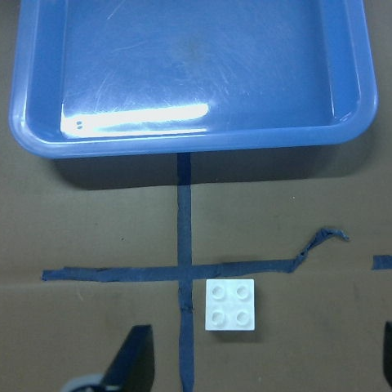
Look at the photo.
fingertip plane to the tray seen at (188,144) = 11 cm
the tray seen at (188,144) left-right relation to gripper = left
